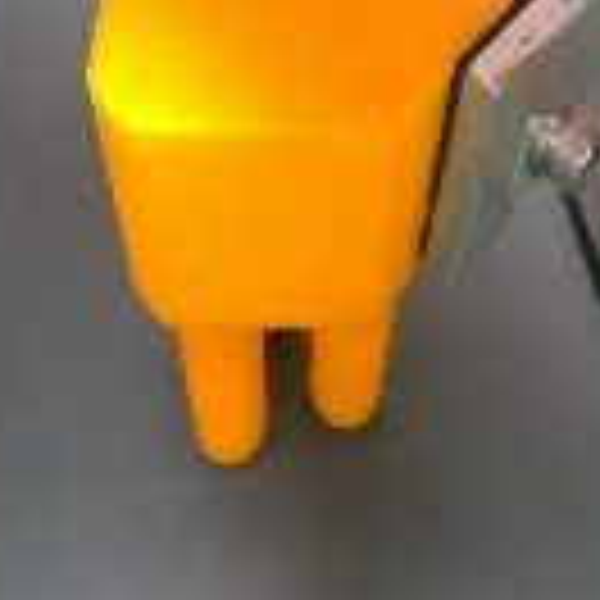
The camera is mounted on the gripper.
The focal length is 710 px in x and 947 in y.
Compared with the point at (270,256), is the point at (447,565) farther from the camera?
yes
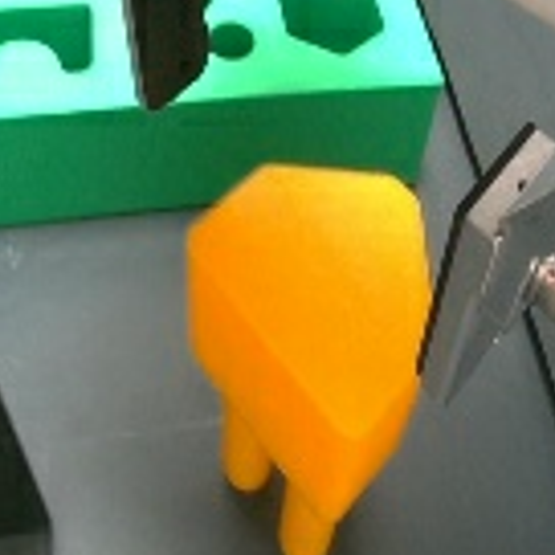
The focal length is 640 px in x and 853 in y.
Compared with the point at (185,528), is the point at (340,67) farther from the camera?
yes
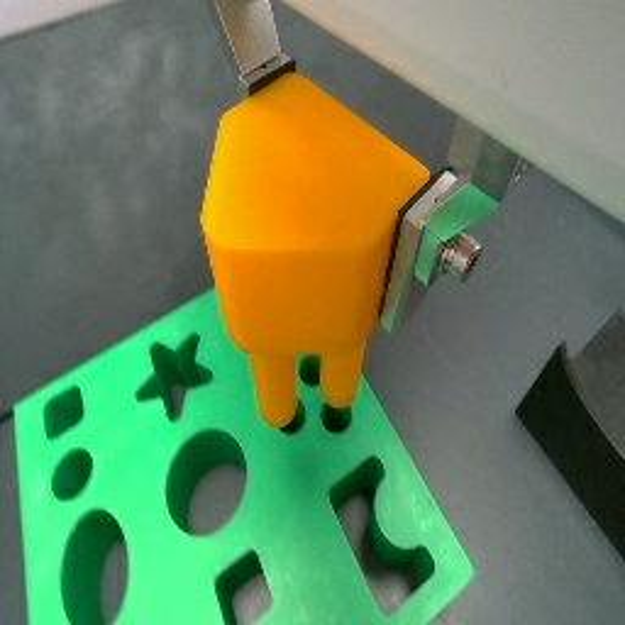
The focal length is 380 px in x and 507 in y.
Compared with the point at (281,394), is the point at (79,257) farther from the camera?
yes
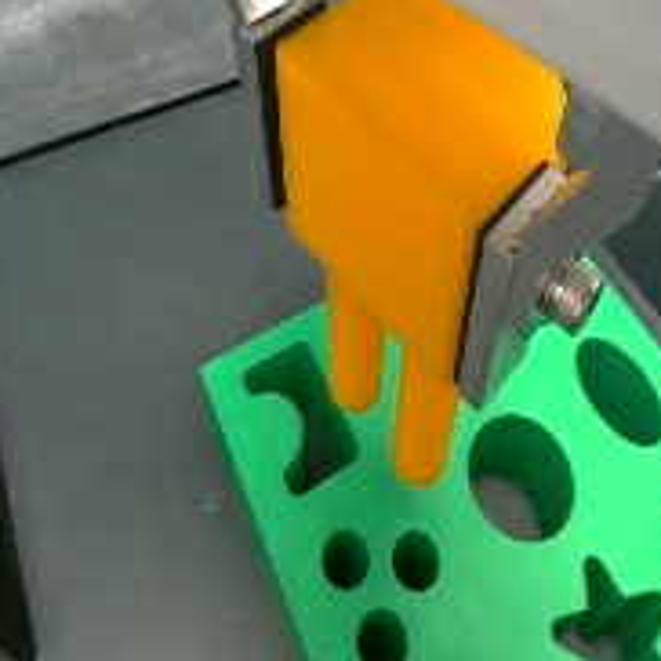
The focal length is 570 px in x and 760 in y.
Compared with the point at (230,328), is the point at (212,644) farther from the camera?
no
